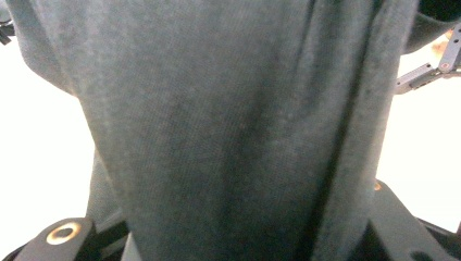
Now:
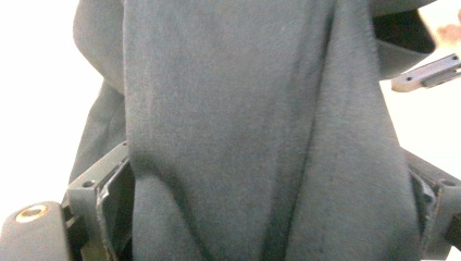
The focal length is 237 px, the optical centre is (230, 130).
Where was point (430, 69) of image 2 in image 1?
[414, 74]
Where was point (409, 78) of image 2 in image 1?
[399, 83]
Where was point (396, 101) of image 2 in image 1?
[397, 102]
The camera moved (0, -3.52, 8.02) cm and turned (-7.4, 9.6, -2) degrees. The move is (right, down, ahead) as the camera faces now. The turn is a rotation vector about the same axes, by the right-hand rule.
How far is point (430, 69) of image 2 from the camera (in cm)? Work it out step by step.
Match in image 1: (414, 74)
Lens distortion: small
With the camera's turn undone = (414, 74) rotated by (7.4, -9.6, 2) degrees = (364, 54)
Shift in x = 364 − 430 = -66 px
Pixels from centre = 364 − 230 = 134 px
Depth = (focal length × move right − pixels from centre × move ahead) / shift = (237 × 0 − 134 × 8.02) / (-66) = (0 − 1074.68) / (-66) = -1074.68 / (-66) = 16.3 cm
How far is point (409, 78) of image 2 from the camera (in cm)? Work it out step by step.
Match in image 1: (399, 83)
Lens distortion: small
With the camera's turn undone = (399, 83) rotated by (7.4, -9.6, 2) degrees = (351, 61)
Shift in x = 351 − 409 = -58 px
Pixels from centre = 351 − 230 = 121 px
Depth = (focal length × move right − pixels from centre × move ahead) / shift = (237 × 0 − 121 × 8.02) / (-58) = (0 − 970.42) / (-58) = -970.42 / (-58) = 16.7 cm
